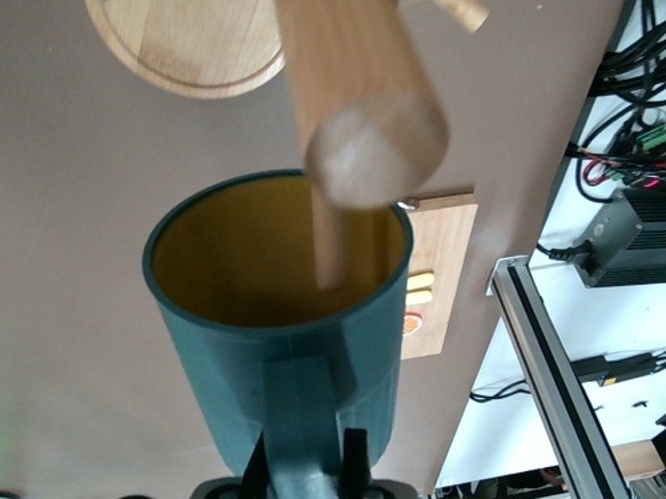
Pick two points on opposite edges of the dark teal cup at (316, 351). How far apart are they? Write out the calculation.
Real size ≈ 6.5 cm
Opposite edges: (199, 402), (402, 315)
Size in pixels = √((402 − 199)² + (402 − 315)²) = 221 px
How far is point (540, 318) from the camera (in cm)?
59.0
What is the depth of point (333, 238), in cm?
15.3
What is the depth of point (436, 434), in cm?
117.0
